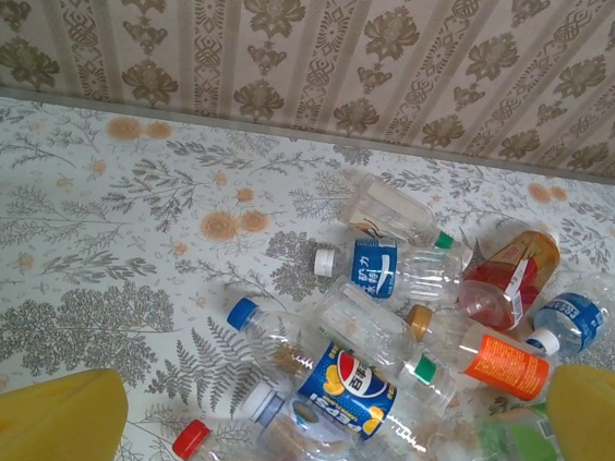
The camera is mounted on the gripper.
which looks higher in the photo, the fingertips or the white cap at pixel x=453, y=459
the fingertips
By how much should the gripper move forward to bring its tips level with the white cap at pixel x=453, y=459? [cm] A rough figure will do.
20 cm
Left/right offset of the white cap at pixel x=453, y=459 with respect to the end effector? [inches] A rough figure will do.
right: 5 in
